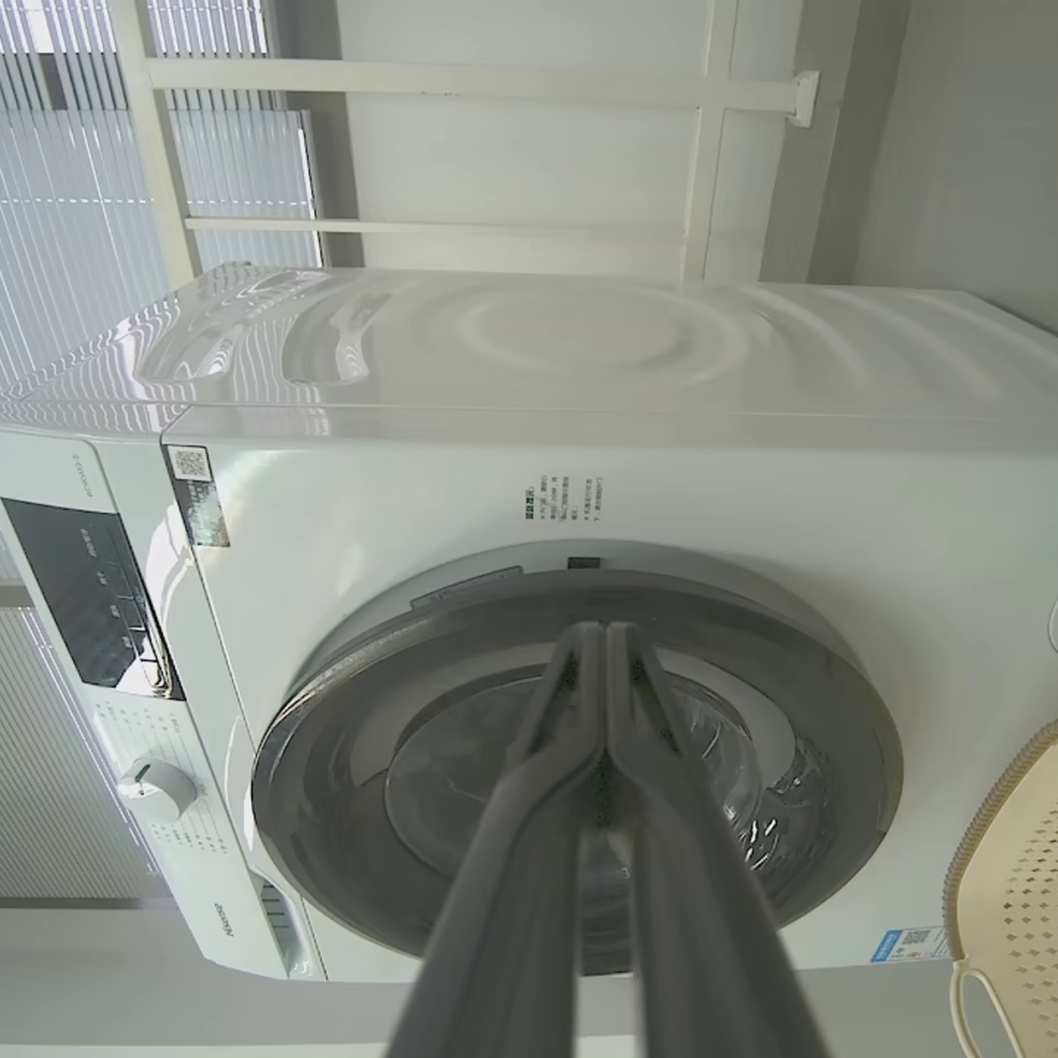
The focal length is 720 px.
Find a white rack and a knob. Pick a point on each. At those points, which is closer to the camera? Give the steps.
White rack: pixel (157, 75), depth ≈ 89.3 cm
Knob: pixel (152, 788), depth ≈ 52.7 cm
Comparison: 52.7 < 89.3
Answer: knob
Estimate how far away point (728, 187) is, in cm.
105.9
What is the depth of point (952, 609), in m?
0.459
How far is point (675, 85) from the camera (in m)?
0.961
